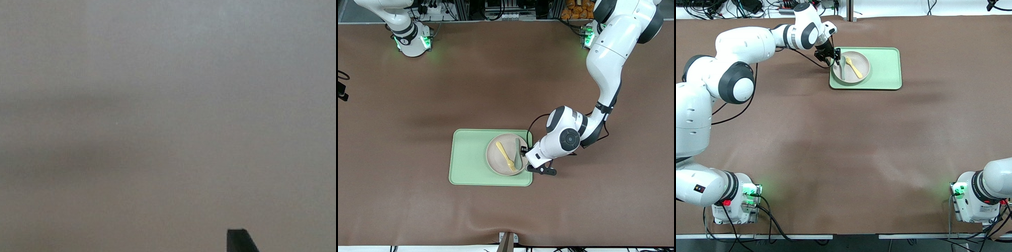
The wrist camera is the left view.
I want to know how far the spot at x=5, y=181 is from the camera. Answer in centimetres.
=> Approximately 60.4 centimetres
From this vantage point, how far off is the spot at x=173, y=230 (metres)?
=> Approximately 0.633 metres
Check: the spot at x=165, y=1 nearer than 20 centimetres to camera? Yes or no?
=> No
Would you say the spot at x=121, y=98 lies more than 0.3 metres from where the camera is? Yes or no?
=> Yes
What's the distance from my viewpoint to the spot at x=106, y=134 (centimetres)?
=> Approximately 59.6 centimetres
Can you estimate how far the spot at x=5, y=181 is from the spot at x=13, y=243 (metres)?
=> Approximately 0.103 metres
